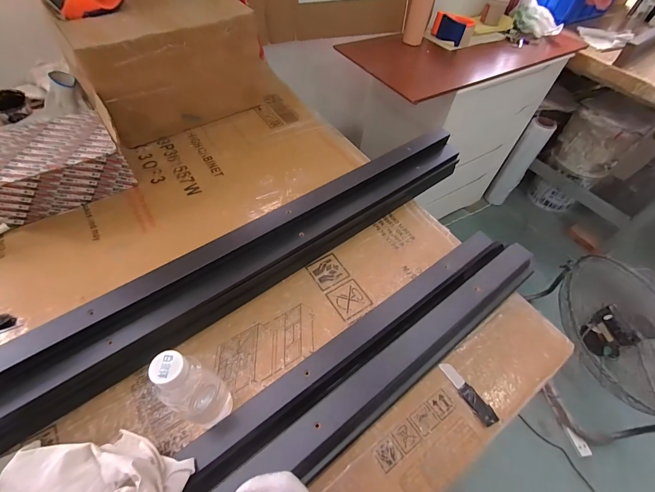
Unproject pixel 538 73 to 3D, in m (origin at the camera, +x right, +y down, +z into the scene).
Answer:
(0.758, -0.619, 1.133)

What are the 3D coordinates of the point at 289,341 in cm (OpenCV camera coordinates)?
(-6.0, 15.3, 51.3)

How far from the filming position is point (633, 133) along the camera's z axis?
4.242 ft

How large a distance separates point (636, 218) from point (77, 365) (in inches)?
78.78

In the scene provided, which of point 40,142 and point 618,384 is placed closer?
point 40,142

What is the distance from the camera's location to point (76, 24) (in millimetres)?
604

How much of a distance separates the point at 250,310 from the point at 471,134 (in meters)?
1.142

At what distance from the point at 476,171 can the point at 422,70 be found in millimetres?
586

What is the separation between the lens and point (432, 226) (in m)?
0.672

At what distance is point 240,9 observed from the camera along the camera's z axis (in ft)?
2.438

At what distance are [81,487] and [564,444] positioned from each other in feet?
4.507

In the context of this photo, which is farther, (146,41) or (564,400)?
(564,400)

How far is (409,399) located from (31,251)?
68.9cm

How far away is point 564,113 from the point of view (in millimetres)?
1475

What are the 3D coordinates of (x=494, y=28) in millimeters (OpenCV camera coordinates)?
(619, -802, 1168)

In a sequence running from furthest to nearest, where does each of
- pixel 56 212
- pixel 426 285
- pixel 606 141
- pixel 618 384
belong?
pixel 606 141
pixel 618 384
pixel 56 212
pixel 426 285

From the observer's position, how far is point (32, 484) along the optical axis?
34.0cm

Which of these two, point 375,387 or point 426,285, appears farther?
point 426,285

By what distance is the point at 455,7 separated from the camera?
126.8 centimetres

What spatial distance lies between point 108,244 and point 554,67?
1.487m

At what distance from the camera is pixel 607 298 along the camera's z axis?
3.556 ft

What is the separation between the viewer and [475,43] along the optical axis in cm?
111.6

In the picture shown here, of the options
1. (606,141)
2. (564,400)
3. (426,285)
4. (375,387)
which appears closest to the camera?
(375,387)
